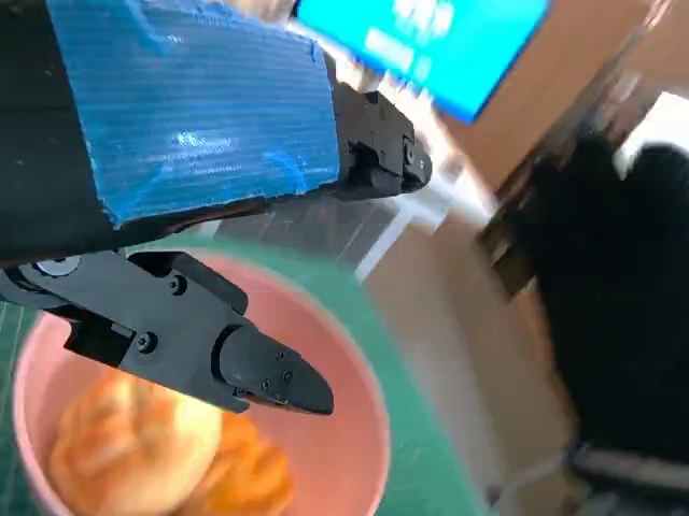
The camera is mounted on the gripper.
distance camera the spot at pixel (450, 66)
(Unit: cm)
111.4 centimeters.

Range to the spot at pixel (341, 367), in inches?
Depth: 11.8 inches.

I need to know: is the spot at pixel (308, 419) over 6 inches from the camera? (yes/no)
yes

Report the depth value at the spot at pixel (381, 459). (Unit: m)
The spot at pixel (381, 459) sits about 0.245 meters away.

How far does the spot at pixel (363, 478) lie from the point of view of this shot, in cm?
Around 24.0 centimeters.

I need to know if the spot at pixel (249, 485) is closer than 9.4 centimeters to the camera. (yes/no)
no

